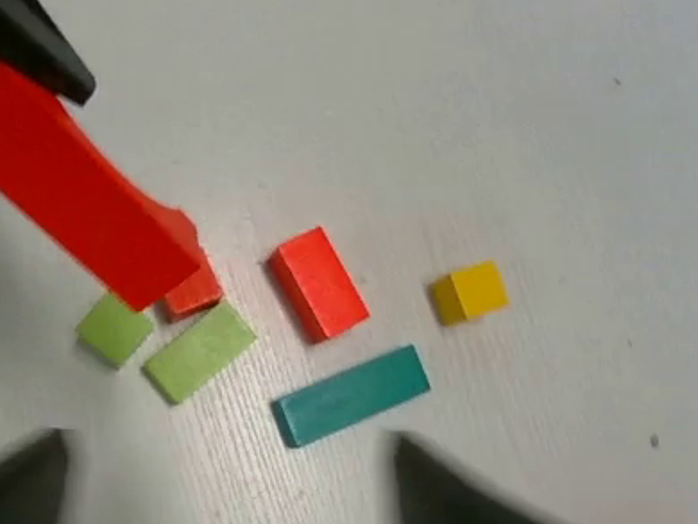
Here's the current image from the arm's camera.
If a torch held at the camera lights two identical objects, which ends up lit more weakly, the red block seen at (x=4, y=126) or the teal bar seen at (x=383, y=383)?
the teal bar

If the aim is to nudge the red block seen at (x=4, y=126) so it ends up further from the teal bar, should the gripper contact the red block seen at (x=4, y=126) on its right or left side from the camera's perspective?
right

If x-coordinates increased from the right edge toward the left edge, would the teal bar have a higher x-coordinate than the red block seen at (x=4, y=126)?
no

If the teal bar and the red block seen at (x=4, y=126) were slid sideways until both sat on one line of sight from the camera, which would be hidden behind the other, the teal bar or the red block seen at (x=4, y=126)?
the teal bar

If you index the photo as a matrix with rows counted from the top, does the teal bar sit in an earlier row than the red block seen at (x=4, y=126)?
no

